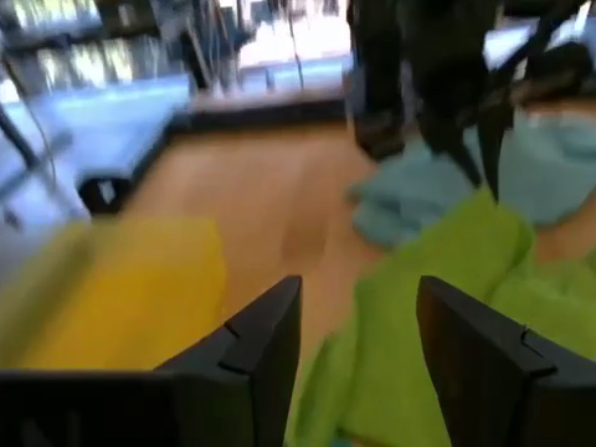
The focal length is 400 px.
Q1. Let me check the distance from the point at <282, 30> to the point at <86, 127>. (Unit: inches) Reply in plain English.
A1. Best guess: 68.8 inches.

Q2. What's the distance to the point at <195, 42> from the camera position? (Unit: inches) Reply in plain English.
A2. 83.8 inches, roughly.

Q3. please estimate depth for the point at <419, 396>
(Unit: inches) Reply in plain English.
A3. Roughly 11.4 inches.

